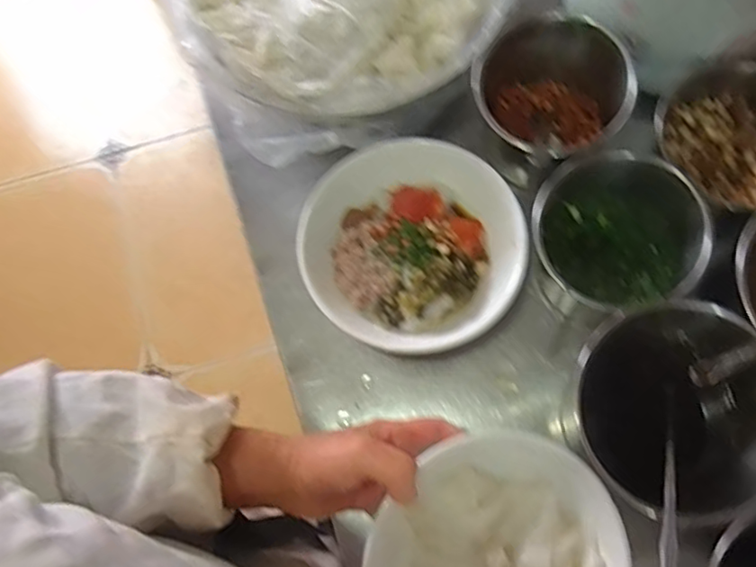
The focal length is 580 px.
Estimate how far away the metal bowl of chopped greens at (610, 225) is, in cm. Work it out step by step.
Opposite edges: (531, 234), (713, 234)
Actual size: about 15.7 cm
Size in the image = 713 - 531 = 182 px
Distance = focal length * actual size / size in the image = 580 * 15.7 / 182 = 50.0 cm
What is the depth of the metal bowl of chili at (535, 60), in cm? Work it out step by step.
Opposite edges: (471, 84), (638, 84)
Actual size: about 15.4 cm
Size in the image = 638 - 471 = 167 px
Distance = focal length * actual size / size in the image = 580 * 15.4 / 167 = 53.5 cm
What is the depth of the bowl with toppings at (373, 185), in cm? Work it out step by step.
Opposite edges: (295, 246), (529, 246)
Actual size: about 21.3 cm
Size in the image = 529 - 295 = 234 px
Distance = focal length * actual size / size in the image = 580 * 21.3 / 234 = 52.8 cm
